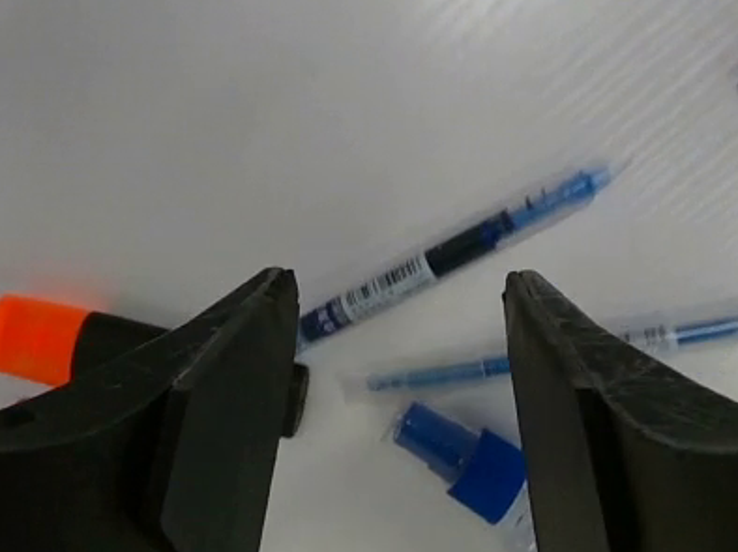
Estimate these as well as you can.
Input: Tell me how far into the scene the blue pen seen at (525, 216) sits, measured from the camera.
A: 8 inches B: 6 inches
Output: A
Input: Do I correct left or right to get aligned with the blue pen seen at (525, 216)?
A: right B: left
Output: A
